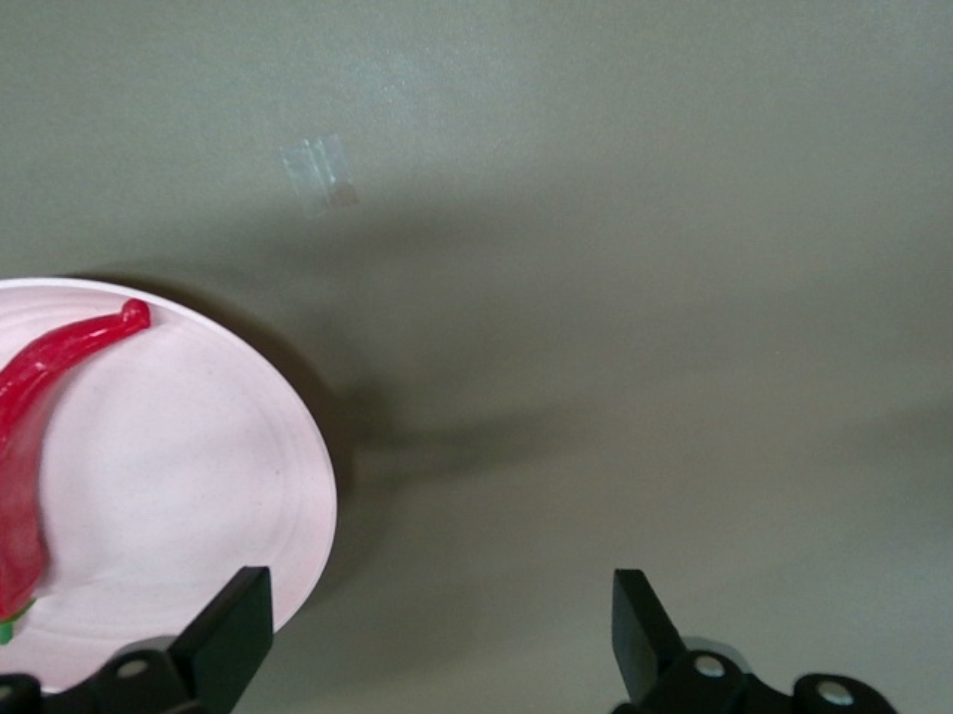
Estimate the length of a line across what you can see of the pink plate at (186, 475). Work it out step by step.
True size ≈ 13.1 cm
Edge pixels: (40, 484), (334, 484)
Size in the image = 334 − 40 = 294 px
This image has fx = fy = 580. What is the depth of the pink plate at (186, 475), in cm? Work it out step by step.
Depth = focal length × true size / size in the image = 580 × 13.1 / 294 = 25.8 cm
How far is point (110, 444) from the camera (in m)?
0.257
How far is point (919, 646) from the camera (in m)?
0.402
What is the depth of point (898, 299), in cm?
30.8
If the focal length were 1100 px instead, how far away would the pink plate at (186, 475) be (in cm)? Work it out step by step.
Depth = focal length × true size / size in the image = 1100 × 13.1 / 294 = 49.0 cm
